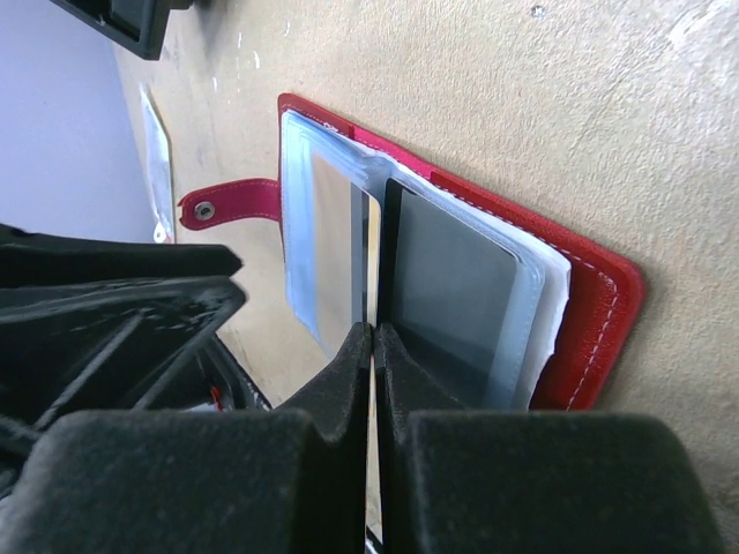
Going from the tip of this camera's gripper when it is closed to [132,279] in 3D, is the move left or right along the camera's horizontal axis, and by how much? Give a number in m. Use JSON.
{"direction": "left", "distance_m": 0.087}

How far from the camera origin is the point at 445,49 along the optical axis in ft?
0.362

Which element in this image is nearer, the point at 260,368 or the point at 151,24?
the point at 151,24

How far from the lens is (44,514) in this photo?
0.099 ft

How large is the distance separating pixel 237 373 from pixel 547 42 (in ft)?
1.247

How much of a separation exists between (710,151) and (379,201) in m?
0.080

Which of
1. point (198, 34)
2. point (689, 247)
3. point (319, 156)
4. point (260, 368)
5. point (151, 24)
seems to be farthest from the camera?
point (260, 368)

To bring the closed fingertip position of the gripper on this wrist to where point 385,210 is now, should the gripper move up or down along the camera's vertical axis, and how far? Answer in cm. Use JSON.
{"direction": "up", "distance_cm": 3.7}

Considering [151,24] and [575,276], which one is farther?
[151,24]

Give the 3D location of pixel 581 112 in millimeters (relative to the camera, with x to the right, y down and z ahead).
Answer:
(39, -33, 86)

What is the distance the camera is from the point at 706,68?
68 millimetres

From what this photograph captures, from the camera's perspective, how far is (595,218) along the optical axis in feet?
0.293

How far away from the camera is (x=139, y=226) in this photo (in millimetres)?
662

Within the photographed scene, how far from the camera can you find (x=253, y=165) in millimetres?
243

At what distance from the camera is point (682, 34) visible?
69 mm

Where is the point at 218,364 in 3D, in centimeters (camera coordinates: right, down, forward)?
(-15.2, 7.8, 43.5)

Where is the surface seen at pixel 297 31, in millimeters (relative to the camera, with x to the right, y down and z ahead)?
(-30, -94, 168)

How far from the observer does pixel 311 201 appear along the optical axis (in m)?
0.172

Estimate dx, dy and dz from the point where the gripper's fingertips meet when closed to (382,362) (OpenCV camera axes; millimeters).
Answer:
(3, 3, -43)

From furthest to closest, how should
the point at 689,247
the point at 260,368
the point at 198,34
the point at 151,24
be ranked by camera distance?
the point at 260,368 → the point at 198,34 → the point at 151,24 → the point at 689,247

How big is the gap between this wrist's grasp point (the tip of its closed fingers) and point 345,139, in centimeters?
6.4

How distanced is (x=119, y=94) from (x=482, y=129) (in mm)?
649

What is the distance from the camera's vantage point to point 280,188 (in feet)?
0.660

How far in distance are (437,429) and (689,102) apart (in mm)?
70

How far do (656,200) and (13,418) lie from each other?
0.188 metres

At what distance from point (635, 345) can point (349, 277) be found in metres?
0.094

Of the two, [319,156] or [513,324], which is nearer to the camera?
[513,324]
